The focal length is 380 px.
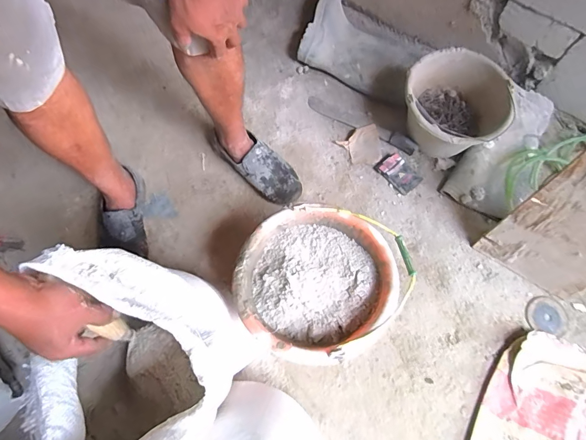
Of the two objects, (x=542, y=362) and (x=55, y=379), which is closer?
(x=55, y=379)

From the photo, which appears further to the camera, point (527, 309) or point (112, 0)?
point (112, 0)

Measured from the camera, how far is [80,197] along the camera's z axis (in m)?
0.931

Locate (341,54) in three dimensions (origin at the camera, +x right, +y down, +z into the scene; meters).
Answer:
(0.134, -0.454, 1.032)

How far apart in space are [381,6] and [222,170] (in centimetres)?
66.9

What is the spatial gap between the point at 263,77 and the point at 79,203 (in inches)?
22.90

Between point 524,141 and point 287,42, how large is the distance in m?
0.704

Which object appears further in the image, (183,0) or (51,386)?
(183,0)

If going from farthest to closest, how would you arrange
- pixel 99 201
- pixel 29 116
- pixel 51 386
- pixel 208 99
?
pixel 99 201 → pixel 208 99 → pixel 29 116 → pixel 51 386

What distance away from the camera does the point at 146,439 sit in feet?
1.280

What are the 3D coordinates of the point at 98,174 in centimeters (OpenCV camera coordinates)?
(-38.9, -9.1, 75.2)

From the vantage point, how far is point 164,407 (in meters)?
0.507

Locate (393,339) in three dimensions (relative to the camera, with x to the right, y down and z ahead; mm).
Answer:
(217, 256, 806)

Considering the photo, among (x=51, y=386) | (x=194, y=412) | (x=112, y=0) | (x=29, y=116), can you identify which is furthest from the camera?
(x=112, y=0)

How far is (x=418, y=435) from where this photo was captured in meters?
0.739

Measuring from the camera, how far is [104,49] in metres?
1.067

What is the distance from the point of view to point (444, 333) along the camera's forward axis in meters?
0.814

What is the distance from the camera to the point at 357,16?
3.761 feet

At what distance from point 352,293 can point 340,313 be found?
1.71 inches

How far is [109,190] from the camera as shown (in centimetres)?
79.5

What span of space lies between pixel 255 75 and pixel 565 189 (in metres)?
0.783

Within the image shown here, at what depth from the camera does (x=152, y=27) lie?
3.699 ft

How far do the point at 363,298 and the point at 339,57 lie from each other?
0.679 meters
